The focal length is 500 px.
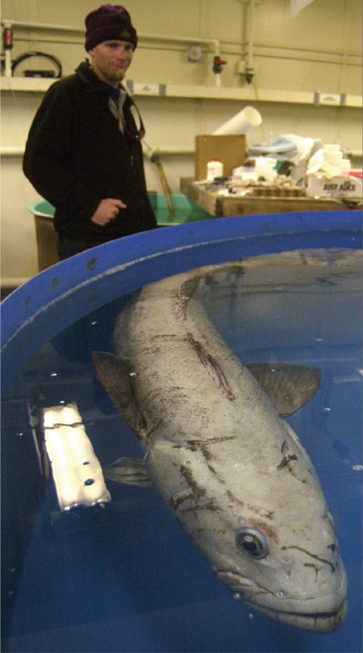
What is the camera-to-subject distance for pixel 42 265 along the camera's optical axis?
2.91 metres

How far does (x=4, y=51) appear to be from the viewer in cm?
348

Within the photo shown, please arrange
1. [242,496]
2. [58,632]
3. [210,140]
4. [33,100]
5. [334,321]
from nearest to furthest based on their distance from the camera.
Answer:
[58,632]
[242,496]
[334,321]
[210,140]
[33,100]

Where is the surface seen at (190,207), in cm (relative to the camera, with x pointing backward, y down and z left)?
(-389, -93, -7)

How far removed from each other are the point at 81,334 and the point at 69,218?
26.5 inches

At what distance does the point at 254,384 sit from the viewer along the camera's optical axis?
101 cm

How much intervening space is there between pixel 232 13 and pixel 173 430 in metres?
4.18

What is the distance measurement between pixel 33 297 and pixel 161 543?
761 millimetres

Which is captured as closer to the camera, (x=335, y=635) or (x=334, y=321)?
(x=335, y=635)

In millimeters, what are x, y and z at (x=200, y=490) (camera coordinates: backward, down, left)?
(-762, 251, -29)

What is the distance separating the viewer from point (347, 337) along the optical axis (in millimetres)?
1313

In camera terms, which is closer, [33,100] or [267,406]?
[267,406]

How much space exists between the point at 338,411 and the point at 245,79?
153 inches

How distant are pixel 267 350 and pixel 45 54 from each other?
327 cm

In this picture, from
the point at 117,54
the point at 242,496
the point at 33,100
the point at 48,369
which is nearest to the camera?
the point at 242,496

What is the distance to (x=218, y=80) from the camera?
12.9 ft

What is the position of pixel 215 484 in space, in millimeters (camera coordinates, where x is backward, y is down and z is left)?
(-755, 240, -52)

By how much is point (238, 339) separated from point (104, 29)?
1237mm

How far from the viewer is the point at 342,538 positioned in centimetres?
72

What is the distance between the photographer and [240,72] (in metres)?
4.12

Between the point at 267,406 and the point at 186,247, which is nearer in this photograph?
the point at 267,406

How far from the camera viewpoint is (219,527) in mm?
720

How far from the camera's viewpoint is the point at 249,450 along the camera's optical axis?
0.80 metres
